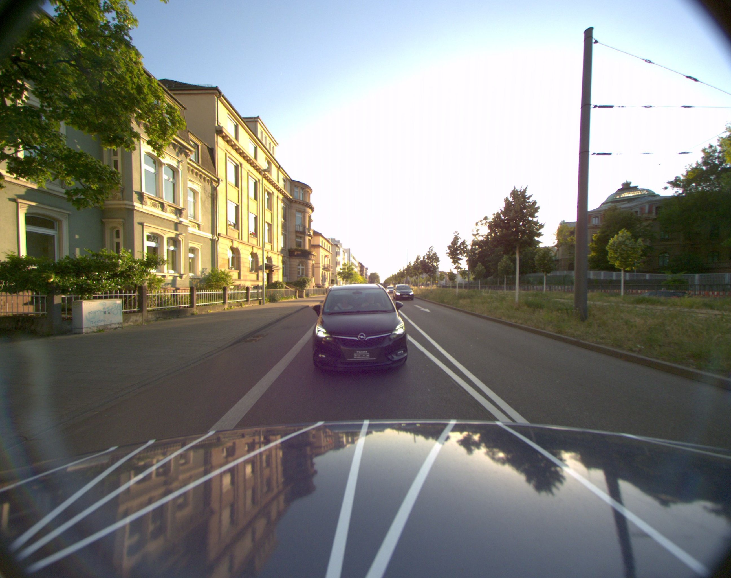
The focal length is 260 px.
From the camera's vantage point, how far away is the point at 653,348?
5.29m

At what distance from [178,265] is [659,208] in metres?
76.2

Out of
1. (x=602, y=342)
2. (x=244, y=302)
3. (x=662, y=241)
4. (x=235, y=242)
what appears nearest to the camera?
(x=602, y=342)

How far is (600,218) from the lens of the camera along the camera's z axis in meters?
64.0

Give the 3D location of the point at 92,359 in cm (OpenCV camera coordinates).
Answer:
(-607, 151, 569)

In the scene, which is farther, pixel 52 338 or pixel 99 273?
pixel 99 273

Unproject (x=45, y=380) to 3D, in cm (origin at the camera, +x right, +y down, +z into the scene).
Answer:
(-568, 155, 454)

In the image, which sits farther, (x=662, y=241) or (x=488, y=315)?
(x=662, y=241)

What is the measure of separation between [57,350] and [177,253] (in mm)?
9579

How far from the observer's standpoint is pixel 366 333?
14.5 ft

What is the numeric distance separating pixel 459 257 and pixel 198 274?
20.5 meters

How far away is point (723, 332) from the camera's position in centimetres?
647

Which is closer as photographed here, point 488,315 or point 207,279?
point 488,315

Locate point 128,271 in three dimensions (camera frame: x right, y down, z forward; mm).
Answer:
(-7865, -662, 8462)

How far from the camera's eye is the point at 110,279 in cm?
908

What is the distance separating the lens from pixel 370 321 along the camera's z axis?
497 cm

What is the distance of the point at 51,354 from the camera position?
596 cm

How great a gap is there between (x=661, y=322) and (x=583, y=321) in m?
1.87

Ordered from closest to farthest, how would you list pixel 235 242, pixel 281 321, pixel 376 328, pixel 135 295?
pixel 376 328
pixel 135 295
pixel 281 321
pixel 235 242

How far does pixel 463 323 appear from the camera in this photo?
1053 centimetres

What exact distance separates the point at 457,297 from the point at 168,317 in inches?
769

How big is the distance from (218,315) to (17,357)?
24.8 feet

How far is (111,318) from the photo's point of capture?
322 inches
